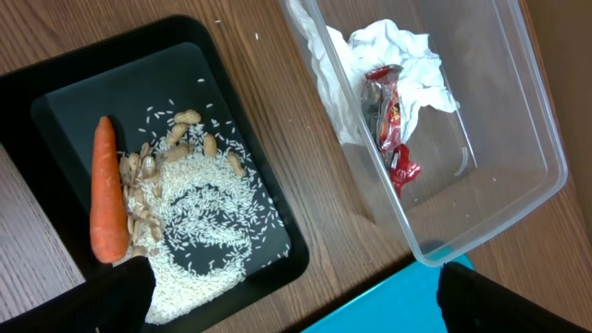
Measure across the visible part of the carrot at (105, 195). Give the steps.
Physical size ≈ 12.9 cm
Edges: (99, 122), (112, 262)
Apparent size = √((112 - 99)² + (262 - 122)²) = 141 px
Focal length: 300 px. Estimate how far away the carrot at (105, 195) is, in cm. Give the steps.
Depth = focal length · physical size / apparent size = 300 · 12.9 / 141 = 27.4 cm
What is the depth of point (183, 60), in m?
0.299
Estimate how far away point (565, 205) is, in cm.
43.5
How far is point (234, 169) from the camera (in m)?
0.315
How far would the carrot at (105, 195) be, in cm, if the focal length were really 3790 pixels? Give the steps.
Depth = focal length · physical size / apparent size = 3790 · 12.9 / 141 = 346.7 cm
